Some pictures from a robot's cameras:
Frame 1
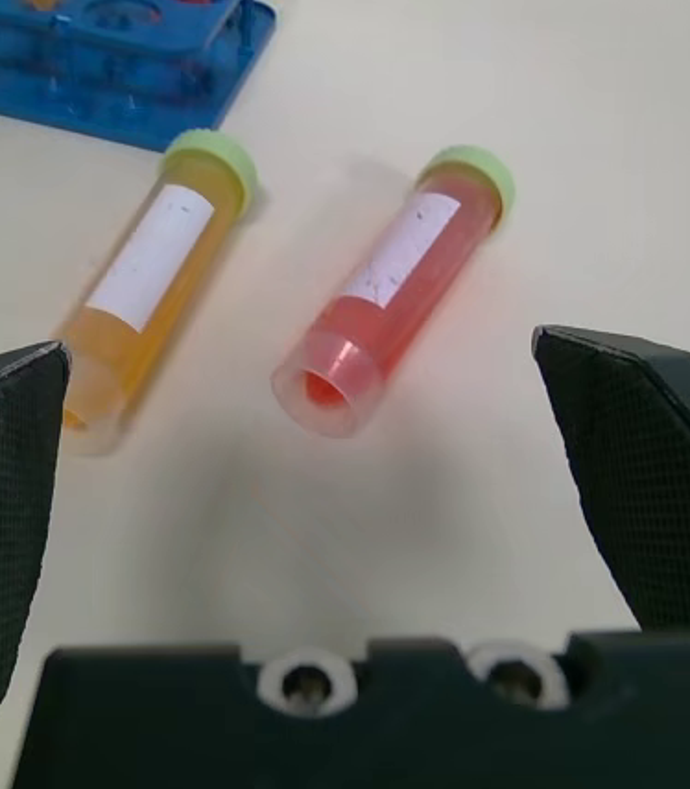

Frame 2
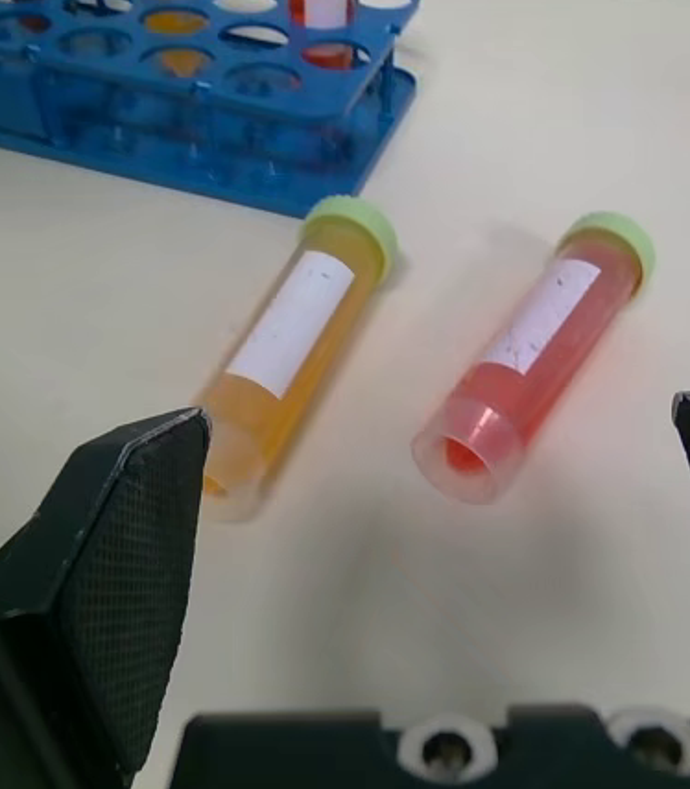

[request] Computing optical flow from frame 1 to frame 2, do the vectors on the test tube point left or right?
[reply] Right
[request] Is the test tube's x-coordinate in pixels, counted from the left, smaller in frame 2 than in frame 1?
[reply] No
